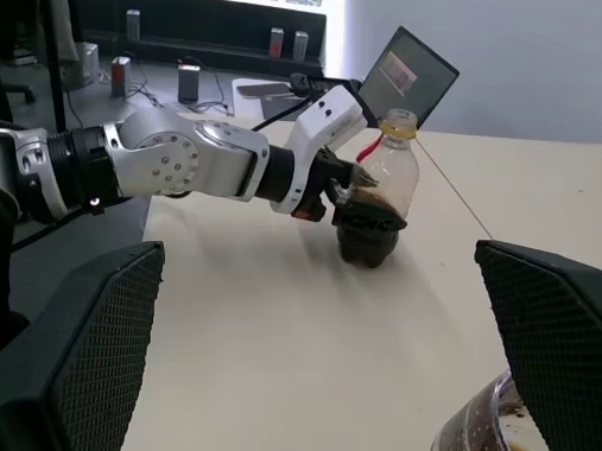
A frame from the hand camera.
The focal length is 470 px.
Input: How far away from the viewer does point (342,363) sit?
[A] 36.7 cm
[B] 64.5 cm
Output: [A] 36.7 cm
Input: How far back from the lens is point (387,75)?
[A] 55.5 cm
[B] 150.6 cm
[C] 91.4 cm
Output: [C] 91.4 cm
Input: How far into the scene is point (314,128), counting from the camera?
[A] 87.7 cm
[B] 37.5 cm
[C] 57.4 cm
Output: [B] 37.5 cm
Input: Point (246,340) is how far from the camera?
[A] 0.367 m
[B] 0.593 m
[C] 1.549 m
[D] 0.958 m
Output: [A] 0.367 m
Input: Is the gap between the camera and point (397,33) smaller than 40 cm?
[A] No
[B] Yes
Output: [A] No
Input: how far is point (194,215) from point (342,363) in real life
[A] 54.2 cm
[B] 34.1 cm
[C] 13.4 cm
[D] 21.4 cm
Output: [D] 21.4 cm
